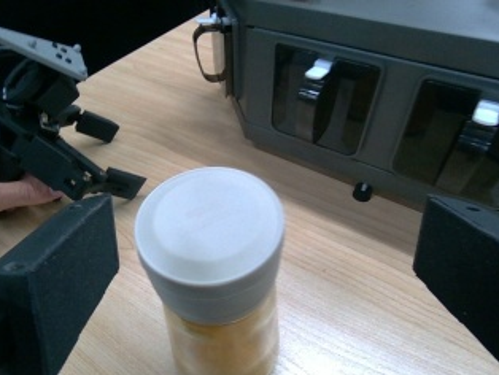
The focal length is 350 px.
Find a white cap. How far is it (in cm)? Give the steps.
Location: (210, 216)
Endpoints: (209, 167), (209, 321)
Apparent size = 321 - 167 = 154 px
Actual size ~ 6.0 cm
Distance = focal length * actual size / apparent size = 350 * 6.0 / 154 = 13.6 cm
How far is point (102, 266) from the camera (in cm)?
8.7
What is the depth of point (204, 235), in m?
0.120
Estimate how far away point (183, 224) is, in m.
0.123
